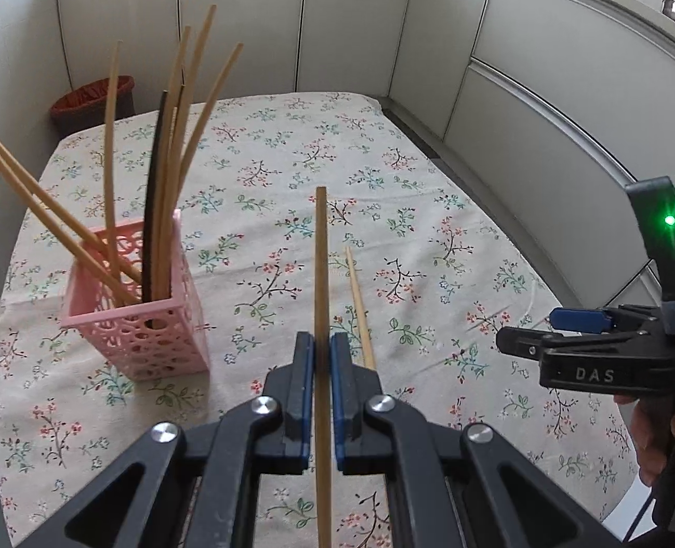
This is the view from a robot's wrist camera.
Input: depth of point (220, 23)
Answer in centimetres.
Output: 71.2
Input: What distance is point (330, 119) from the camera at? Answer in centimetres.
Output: 47.8
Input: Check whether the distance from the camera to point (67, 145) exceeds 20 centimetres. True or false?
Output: true
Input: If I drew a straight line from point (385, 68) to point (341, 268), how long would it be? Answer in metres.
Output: 1.122
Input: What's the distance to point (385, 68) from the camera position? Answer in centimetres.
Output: 106.4
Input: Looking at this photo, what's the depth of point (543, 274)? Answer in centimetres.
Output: 74.8
